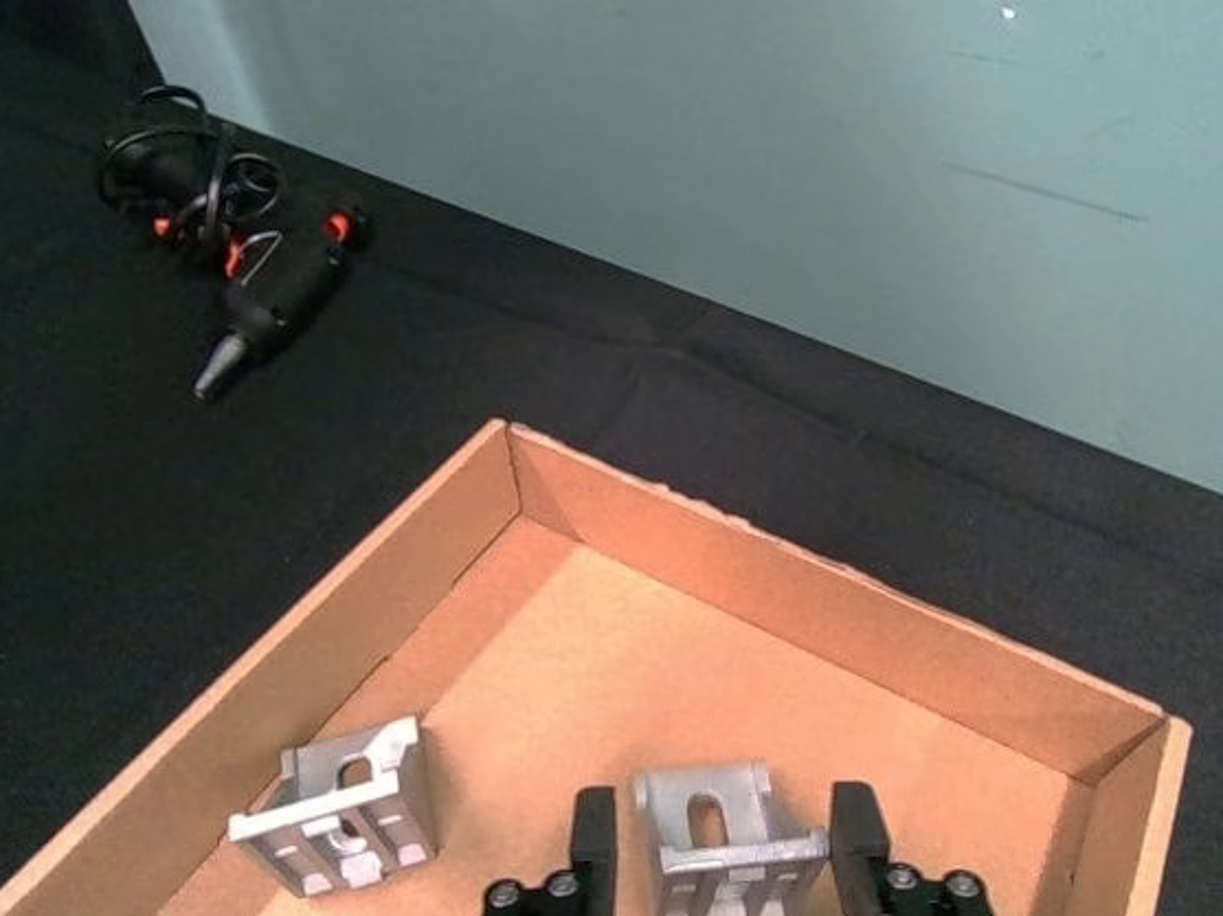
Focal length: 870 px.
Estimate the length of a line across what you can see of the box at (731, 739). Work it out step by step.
Physical span: about 23.5 cm
Endpoints: (156, 739), (1186, 739)
Span in the image = 1186 - 156 = 1030 px
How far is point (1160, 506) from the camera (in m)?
0.29
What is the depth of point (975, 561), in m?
0.28
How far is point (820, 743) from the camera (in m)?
0.24
